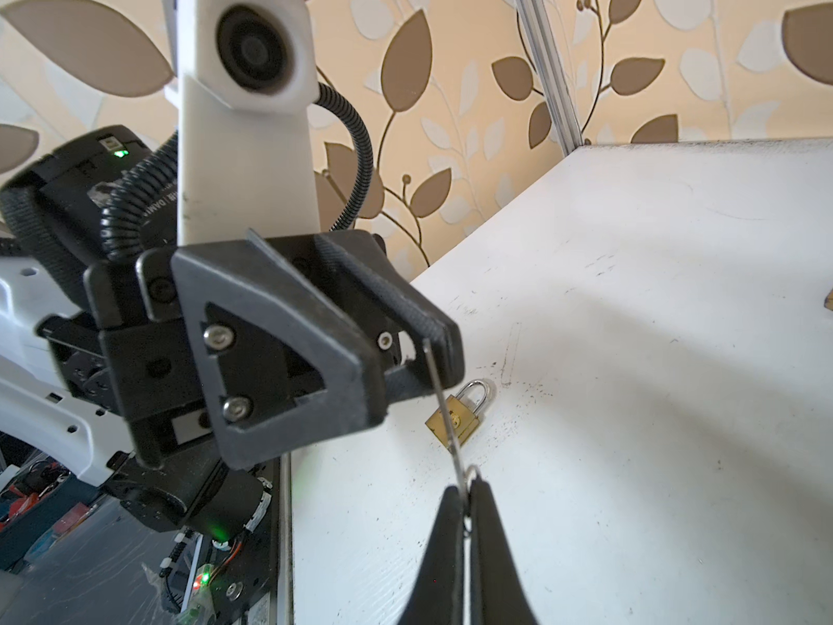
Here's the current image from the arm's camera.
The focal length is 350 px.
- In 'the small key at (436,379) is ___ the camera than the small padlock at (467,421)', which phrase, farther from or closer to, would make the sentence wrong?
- farther from
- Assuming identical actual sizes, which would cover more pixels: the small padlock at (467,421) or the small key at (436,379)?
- the small key
